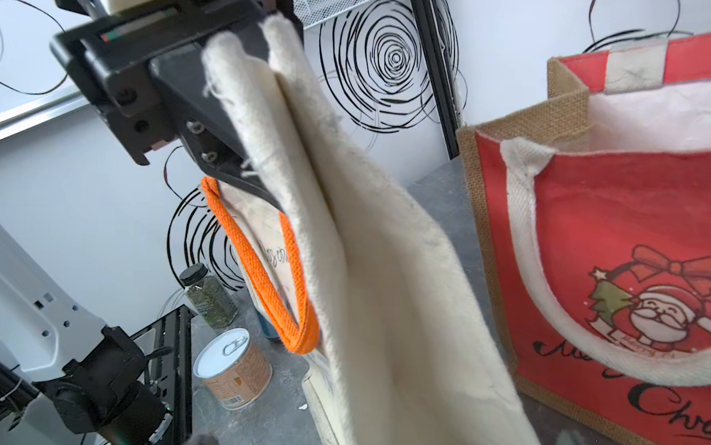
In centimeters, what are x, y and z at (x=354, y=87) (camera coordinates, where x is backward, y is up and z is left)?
(-80.3, 27.5, -0.4)

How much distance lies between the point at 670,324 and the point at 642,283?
0.032m

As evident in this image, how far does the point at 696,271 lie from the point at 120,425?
0.565 meters

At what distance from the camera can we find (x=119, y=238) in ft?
2.301

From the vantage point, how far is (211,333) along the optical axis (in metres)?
0.630

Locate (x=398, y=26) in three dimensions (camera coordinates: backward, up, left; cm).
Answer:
(-81.0, 40.3, -10.1)

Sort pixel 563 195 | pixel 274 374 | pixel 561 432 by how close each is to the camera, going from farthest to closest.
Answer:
pixel 274 374 > pixel 561 432 > pixel 563 195

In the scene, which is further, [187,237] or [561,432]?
[187,237]

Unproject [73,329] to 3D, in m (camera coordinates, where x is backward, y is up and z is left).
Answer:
(-0.399, -0.108, 0.298)

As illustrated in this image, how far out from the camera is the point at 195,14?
15.7cm

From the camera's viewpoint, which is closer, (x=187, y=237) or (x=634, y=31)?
(x=634, y=31)

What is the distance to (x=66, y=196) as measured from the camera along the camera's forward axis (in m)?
0.660

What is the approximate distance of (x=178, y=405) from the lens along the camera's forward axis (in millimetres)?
503

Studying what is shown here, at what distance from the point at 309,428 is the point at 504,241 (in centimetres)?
28.7

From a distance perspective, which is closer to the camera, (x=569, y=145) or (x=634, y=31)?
(x=569, y=145)

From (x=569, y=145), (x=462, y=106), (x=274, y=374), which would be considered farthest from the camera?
(x=462, y=106)

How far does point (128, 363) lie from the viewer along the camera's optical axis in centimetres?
42.8

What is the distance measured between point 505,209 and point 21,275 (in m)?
0.459

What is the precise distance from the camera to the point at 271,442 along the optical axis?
0.391 metres

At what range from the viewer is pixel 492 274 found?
0.293 meters

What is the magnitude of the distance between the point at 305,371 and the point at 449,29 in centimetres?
74.9

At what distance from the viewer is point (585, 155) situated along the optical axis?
174 millimetres

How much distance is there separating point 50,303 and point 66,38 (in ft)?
1.148
